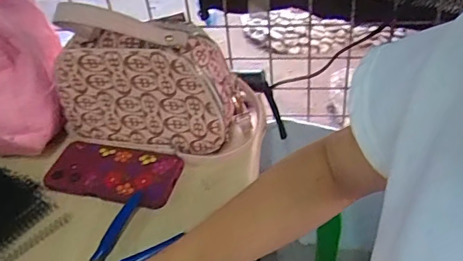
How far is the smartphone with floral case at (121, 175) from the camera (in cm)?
58.8
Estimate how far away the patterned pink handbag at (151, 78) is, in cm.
56.9
